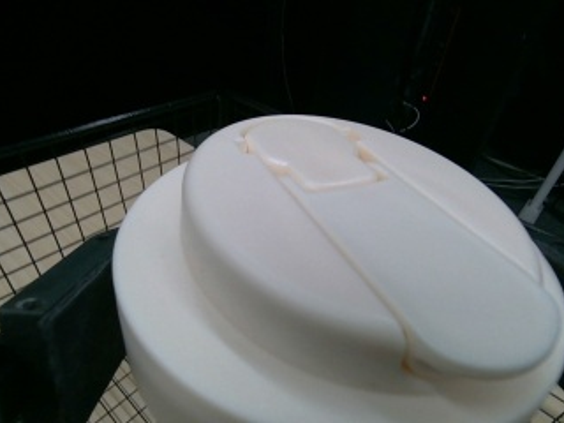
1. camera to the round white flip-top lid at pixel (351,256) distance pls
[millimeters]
I'd say 62 millimeters.
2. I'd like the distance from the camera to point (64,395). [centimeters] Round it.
Roughly 6 centimeters from the viewpoint.
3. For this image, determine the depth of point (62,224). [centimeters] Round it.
The depth is 36 centimeters.
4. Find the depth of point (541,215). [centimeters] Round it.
167 centimeters, roughly.
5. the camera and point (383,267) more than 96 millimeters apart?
no
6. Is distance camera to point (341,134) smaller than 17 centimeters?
yes
